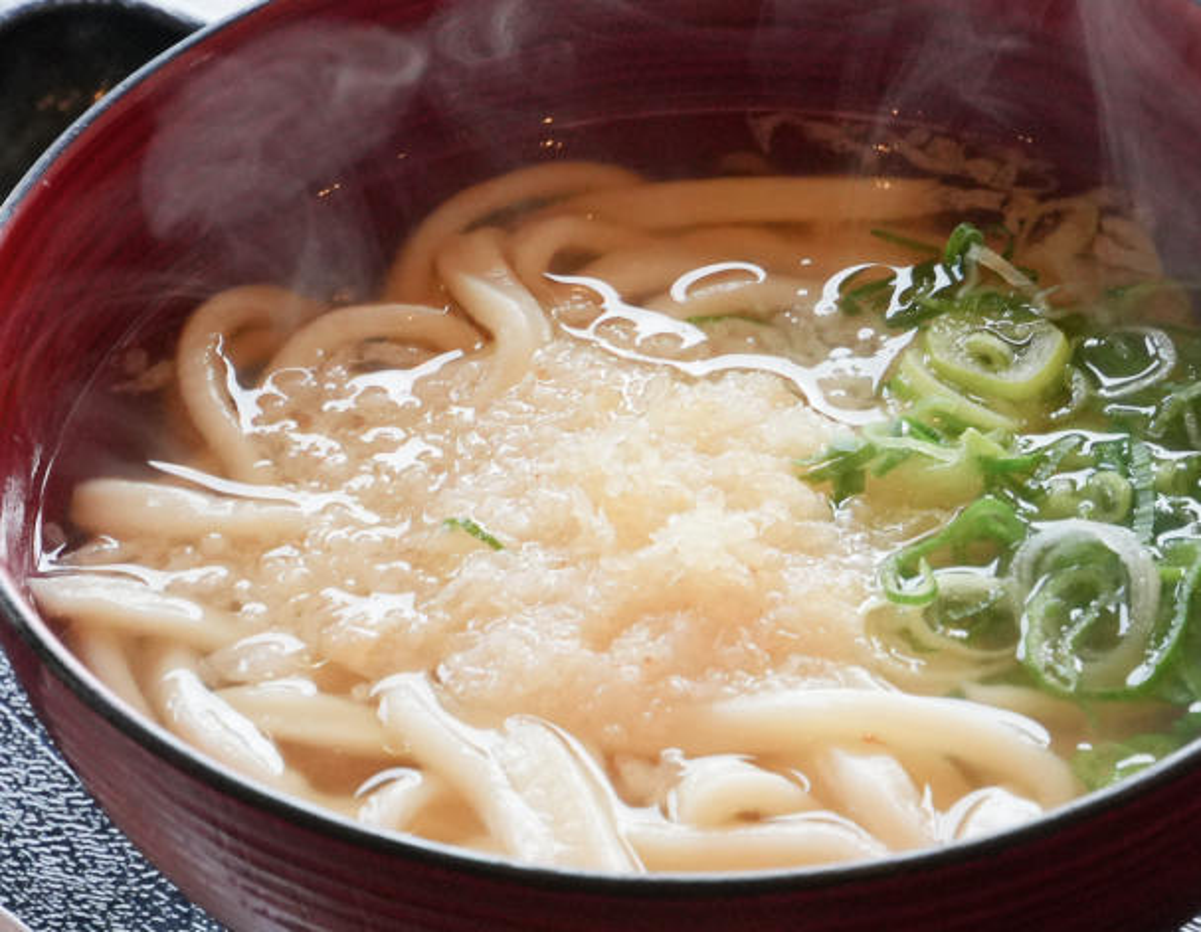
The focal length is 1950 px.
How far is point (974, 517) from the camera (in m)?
0.236
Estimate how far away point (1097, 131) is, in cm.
26.8
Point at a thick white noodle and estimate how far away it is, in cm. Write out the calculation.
Location: (762, 202)
Opposite edges: (564, 206), (936, 198)
Apparent size = √((936 - 564)² + (206 - 198)²) = 372 px
Actual size ≈ 5.4 cm
Distance = focal length · actual size / apparent size = 1950 · 5.4 / 372 = 28.3 cm
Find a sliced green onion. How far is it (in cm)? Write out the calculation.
Location: (1087, 608)
Opposite edges: (1053, 525), (1122, 695)
Apparent size = √((1122 - 1053)² + (695 - 525)²) = 183 px
Actual size ≈ 2.2 cm
Distance = focal length · actual size / apparent size = 1950 · 2.2 / 183 = 23.4 cm
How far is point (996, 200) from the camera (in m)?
0.279
